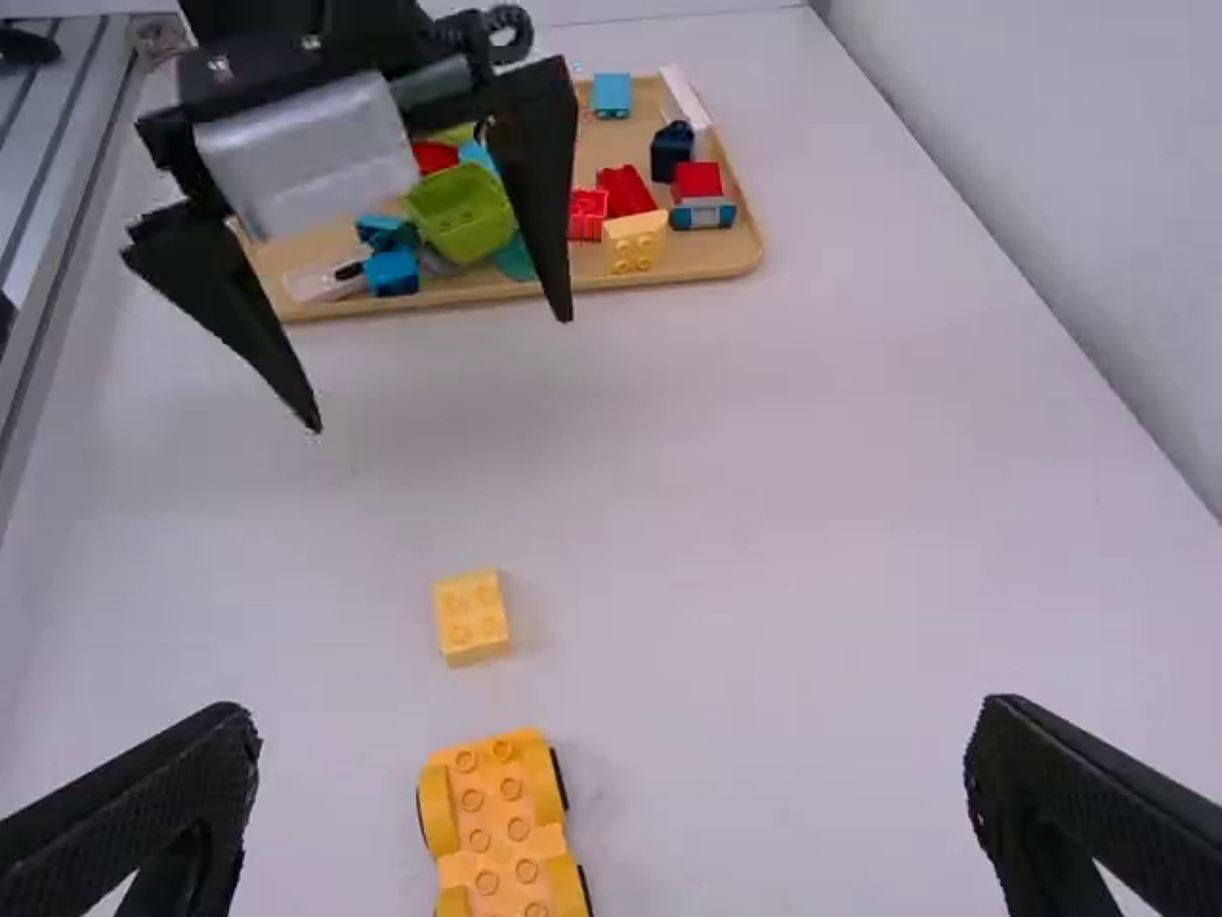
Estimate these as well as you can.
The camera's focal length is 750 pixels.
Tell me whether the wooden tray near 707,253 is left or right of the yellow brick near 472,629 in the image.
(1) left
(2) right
2
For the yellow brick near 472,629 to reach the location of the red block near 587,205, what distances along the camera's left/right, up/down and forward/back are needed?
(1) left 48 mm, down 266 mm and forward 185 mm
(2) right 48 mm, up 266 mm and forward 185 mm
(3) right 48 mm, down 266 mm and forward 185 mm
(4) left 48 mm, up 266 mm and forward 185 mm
2
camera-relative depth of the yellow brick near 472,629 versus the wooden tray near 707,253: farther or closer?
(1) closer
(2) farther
1
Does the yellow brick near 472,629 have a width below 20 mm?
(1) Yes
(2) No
2
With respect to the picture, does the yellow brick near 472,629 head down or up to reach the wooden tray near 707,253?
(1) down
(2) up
2
